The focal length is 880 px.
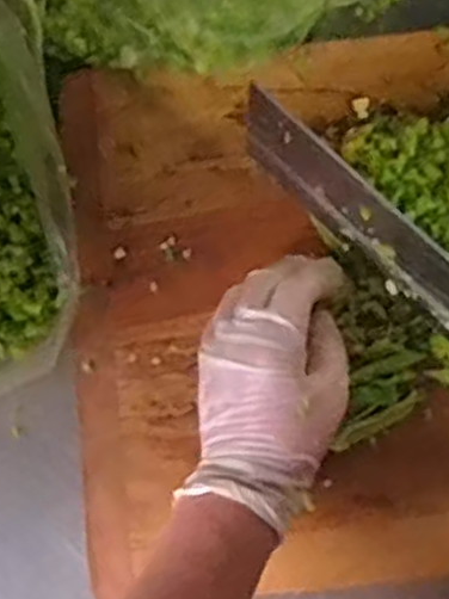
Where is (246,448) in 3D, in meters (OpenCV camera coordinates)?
(0.012, 0.077, 0.455)

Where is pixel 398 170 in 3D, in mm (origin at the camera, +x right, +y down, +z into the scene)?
(105, -78, 526)

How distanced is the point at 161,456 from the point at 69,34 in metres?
0.28

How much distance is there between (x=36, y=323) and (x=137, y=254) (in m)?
0.08

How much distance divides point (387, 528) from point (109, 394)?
0.609 feet

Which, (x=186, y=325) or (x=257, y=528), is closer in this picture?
(x=257, y=528)

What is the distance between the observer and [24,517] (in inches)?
22.06

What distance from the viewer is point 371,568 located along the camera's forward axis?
0.52 metres

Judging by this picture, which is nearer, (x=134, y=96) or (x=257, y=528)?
(x=257, y=528)

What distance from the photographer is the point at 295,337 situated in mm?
469

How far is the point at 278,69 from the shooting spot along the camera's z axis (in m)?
0.58

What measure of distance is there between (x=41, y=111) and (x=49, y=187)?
0.180 feet

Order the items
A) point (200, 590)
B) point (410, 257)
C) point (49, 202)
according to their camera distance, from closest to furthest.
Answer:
point (200, 590) → point (410, 257) → point (49, 202)

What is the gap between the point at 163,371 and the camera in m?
0.54

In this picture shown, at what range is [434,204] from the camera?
517 mm

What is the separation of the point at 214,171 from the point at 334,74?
0.348 ft

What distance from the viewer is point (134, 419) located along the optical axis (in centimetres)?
53.8

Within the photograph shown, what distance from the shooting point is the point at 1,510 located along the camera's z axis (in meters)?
0.56

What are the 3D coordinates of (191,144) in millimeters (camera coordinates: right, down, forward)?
(-21, -100, 564)

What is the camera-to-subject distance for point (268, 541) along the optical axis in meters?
0.43

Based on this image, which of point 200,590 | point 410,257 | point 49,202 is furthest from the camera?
point 49,202

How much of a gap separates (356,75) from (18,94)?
21.8cm
